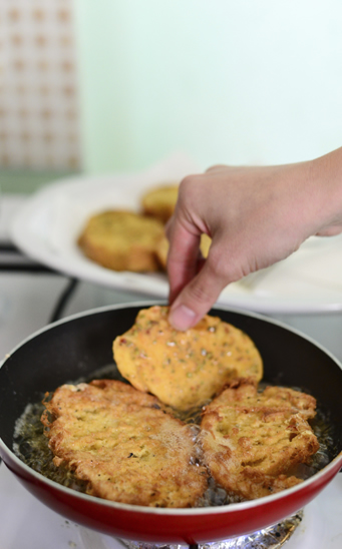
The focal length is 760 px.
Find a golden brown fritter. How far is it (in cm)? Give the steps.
Location: (122, 444)
Opposite edges: (50, 400), (203, 492)
Size in the image = √((203 - 50)² + (492 - 400)²) = 179 px
True size ≈ 12.0 cm
Depth = focal length · true size / size in the image = 760 · 12.0 / 179 = 50.9 cm
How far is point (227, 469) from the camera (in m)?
0.490
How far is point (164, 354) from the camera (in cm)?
60.7
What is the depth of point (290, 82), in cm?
68.2
